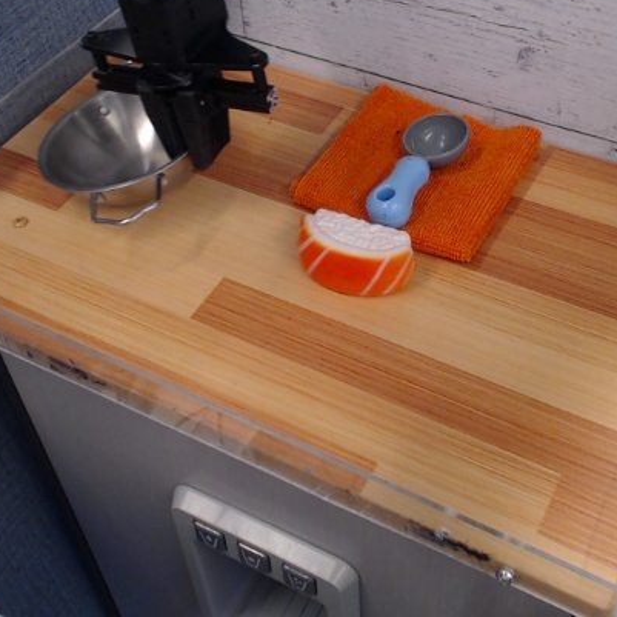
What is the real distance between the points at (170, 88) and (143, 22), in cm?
4.2
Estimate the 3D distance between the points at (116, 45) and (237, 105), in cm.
6.9
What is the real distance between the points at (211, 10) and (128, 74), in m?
0.058
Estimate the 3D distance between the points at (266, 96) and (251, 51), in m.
0.022
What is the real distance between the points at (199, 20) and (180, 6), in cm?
1.7
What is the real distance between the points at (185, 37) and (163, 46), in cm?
1.1
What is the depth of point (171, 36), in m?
0.430
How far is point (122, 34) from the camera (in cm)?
47.0
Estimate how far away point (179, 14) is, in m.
0.427
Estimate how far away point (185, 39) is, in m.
0.436
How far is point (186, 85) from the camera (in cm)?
46.2
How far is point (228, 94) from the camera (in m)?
0.452
